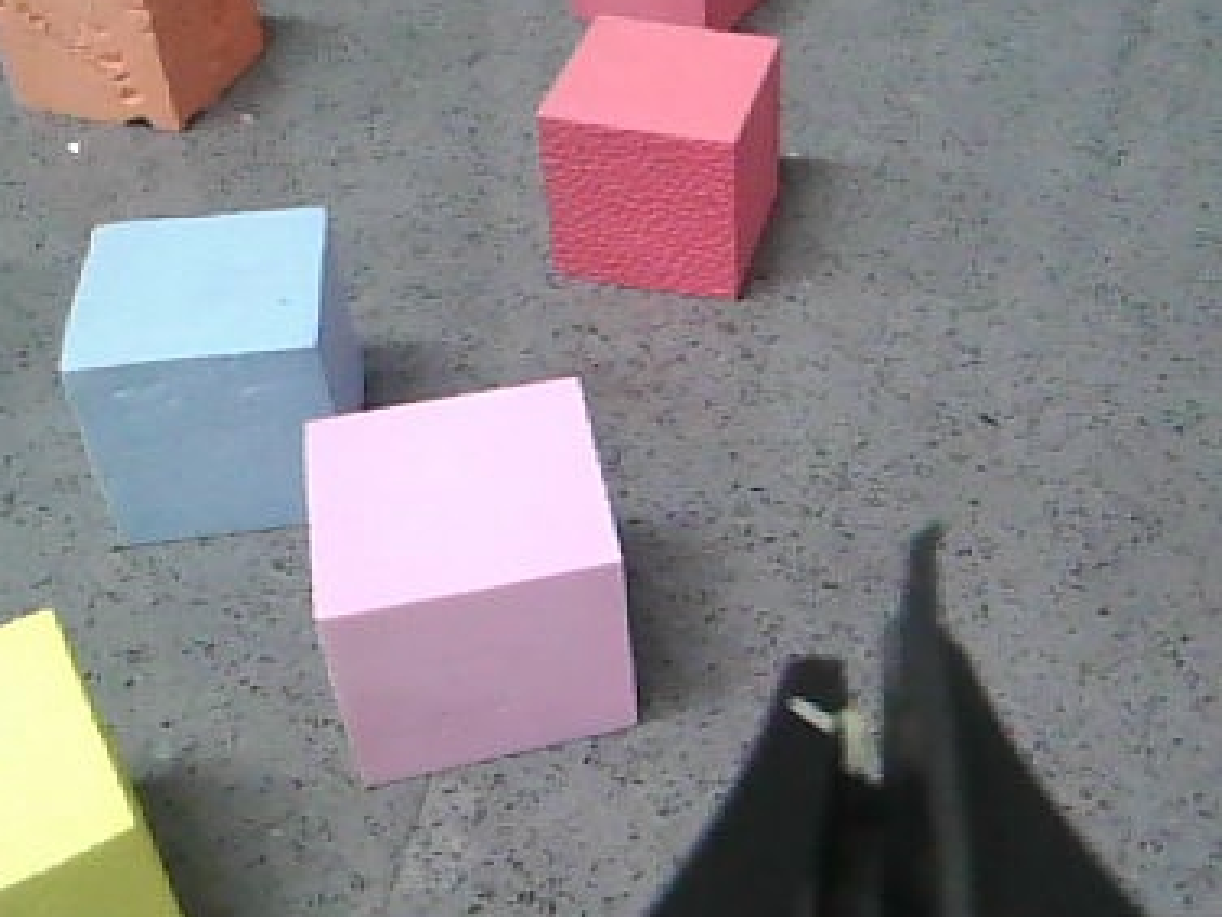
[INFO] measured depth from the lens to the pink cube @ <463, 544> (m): 0.34
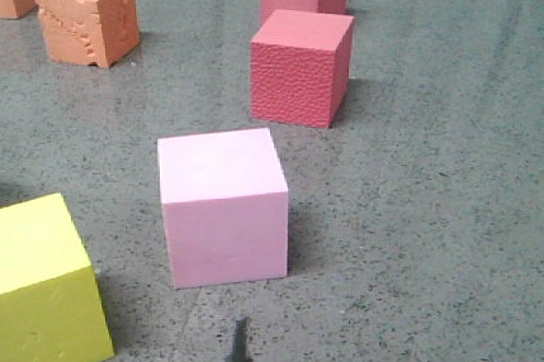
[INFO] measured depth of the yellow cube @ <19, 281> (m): 0.26
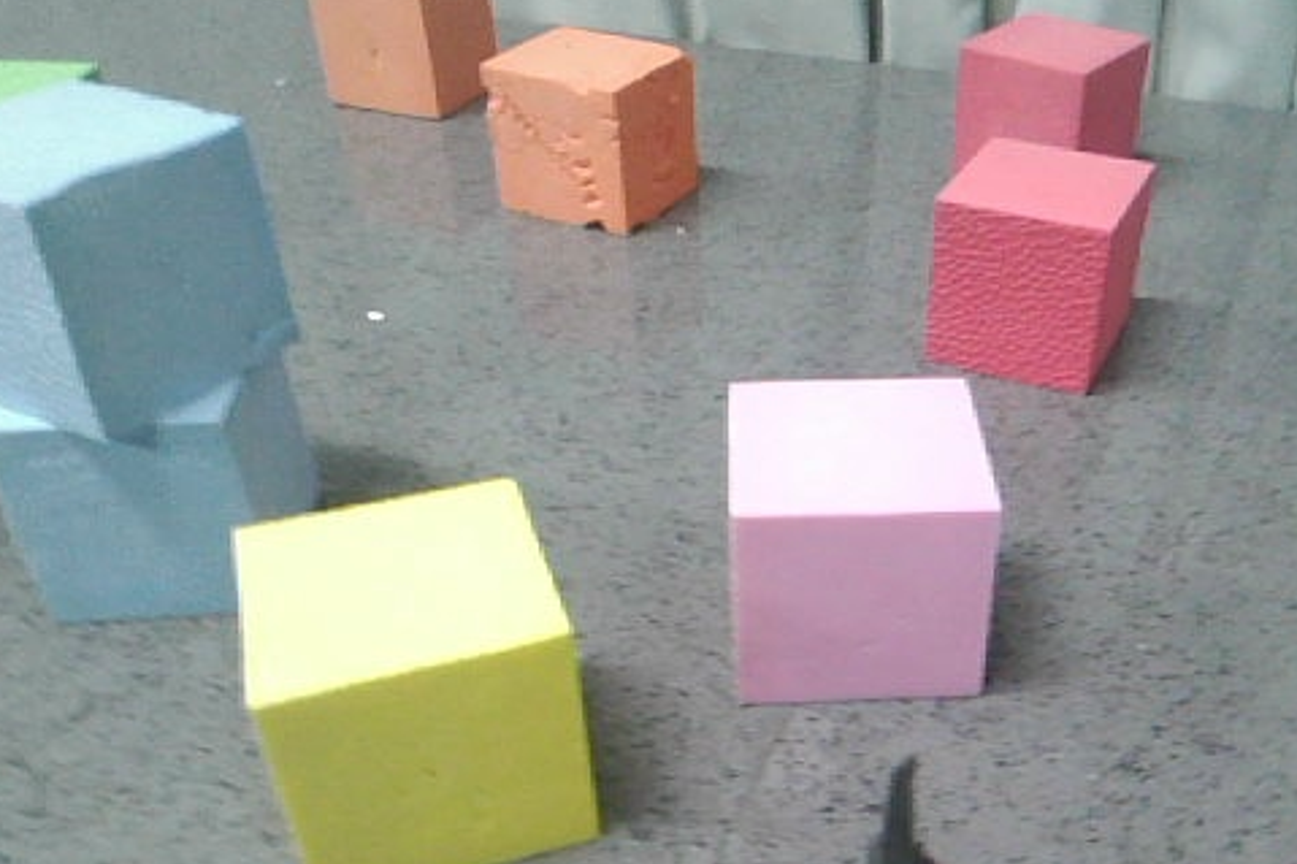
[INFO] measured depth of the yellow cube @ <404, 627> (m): 0.27
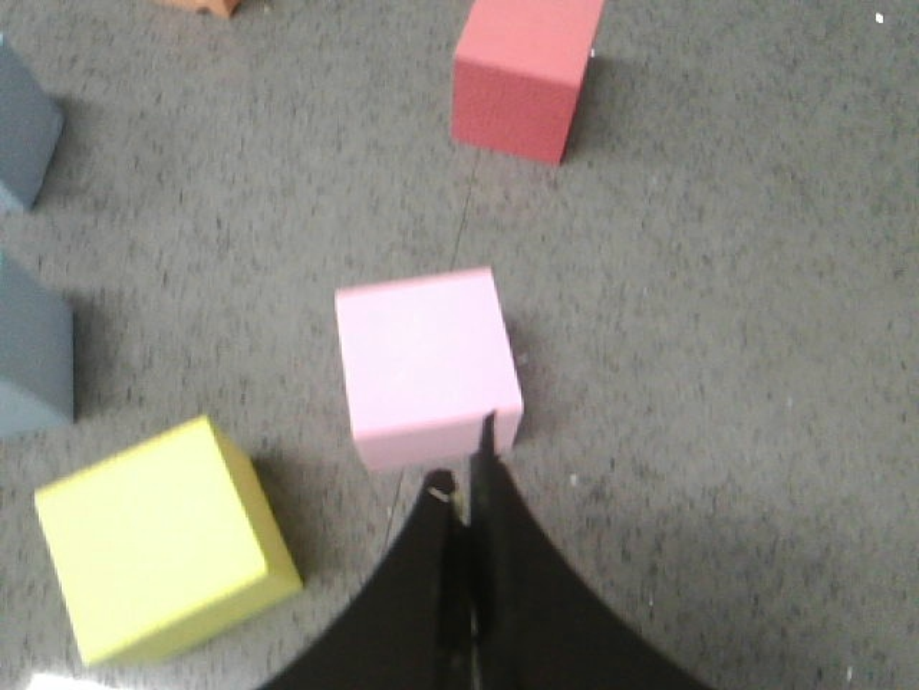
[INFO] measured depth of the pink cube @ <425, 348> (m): 0.26
